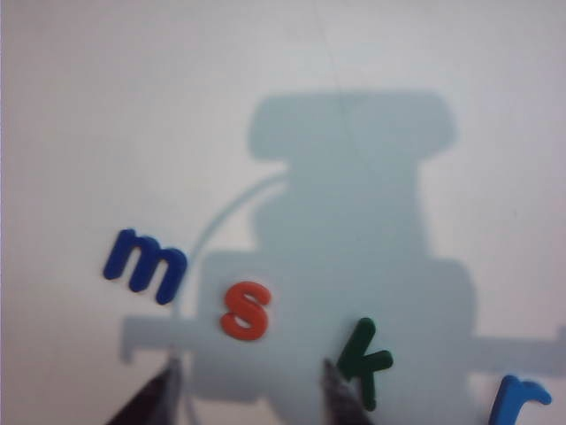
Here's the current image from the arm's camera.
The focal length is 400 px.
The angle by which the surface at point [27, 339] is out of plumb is 90 degrees.
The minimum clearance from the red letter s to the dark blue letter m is 2.0 cm.
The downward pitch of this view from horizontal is 82 degrees.
